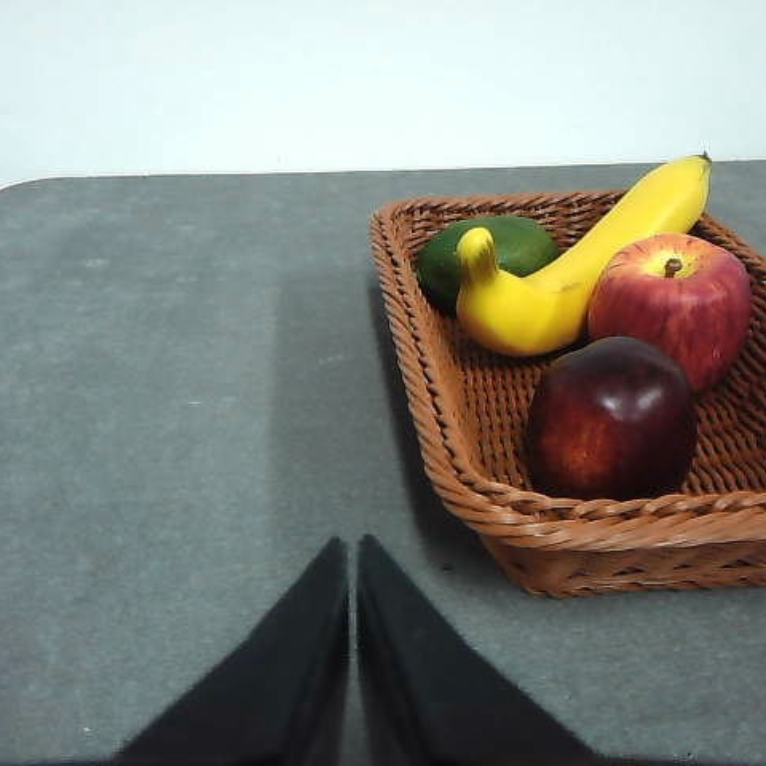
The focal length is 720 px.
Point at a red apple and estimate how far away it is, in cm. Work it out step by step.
Pixel: (672, 302)
Opposite edges: (606, 268), (746, 338)
Span in pixels = sqrt((746 - 606)^2 + (338 - 268)^2) = 157 px
True span: about 6.8 cm
Depth = focal length * true span / span in pixels = 720 * 6.8 / 157 = 31.2 cm
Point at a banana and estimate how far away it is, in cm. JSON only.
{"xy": [581, 272], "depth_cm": 36.5}
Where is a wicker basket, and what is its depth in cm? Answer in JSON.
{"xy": [629, 525], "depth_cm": 21.0}
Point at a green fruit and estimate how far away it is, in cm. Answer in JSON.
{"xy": [521, 244], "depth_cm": 39.4}
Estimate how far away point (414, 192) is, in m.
0.654
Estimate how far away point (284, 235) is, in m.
0.566
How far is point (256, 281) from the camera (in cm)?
49.2
